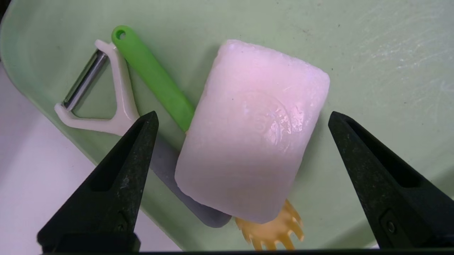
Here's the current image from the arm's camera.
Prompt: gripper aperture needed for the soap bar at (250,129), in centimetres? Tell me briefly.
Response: Measured across, the soap bar at (250,129) comes to 5.6 cm.

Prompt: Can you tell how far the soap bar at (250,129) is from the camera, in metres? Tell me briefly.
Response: Relative to the camera, the soap bar at (250,129) sits at a depth of 0.106 m.

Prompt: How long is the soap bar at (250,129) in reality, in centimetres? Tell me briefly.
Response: At full length, the soap bar at (250,129) measures close to 8.4 cm.

